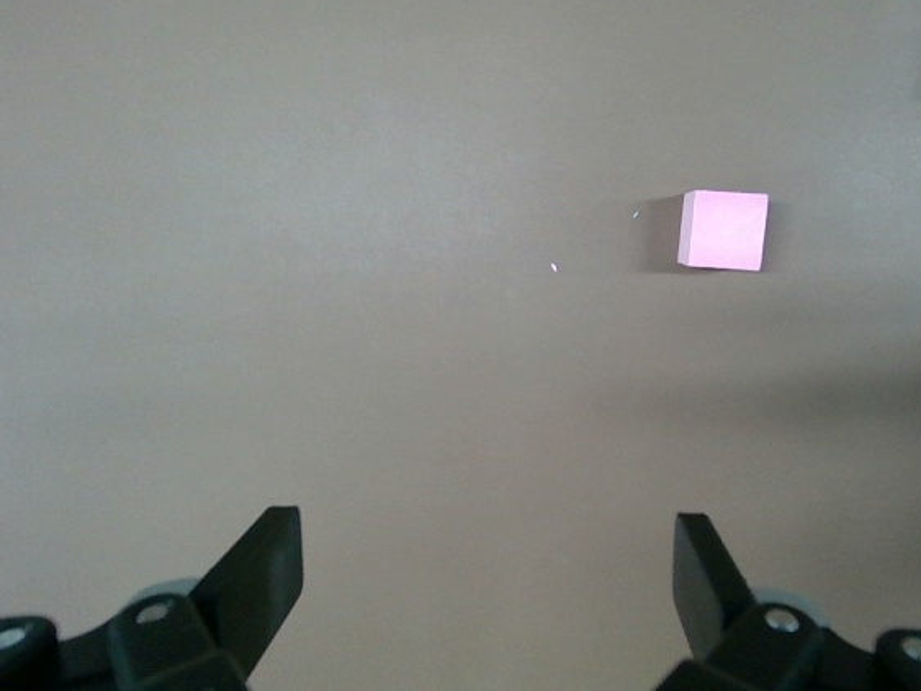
how do i move the hand so it points straight at the pink block, left/right and up/down
Answer:
Right: 6.8 inches, then up: 3.8 inches
fingertips to the pink block, forward component along the gripper's pointing direction only?
Answer:
~14.5 inches
